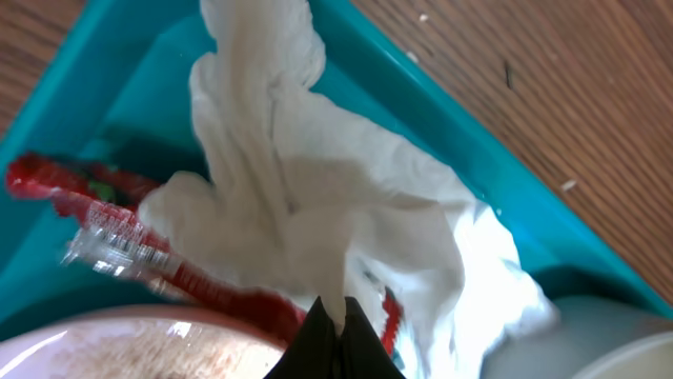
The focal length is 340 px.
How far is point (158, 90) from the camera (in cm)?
11.7
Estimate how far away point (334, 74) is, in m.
0.125
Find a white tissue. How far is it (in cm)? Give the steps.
Location: (401, 233)
Edges: (237, 284), (402, 137)
Size in pixels = √((402 - 237)² + (284 - 137)²) = 221 px
True size ≈ 7.9 cm
Depth = focal length · true size / size in pixels = 340 · 7.9 / 221 = 12.2 cm
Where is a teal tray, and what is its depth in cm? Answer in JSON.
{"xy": [106, 112], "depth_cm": 11.6}
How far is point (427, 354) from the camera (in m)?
0.143
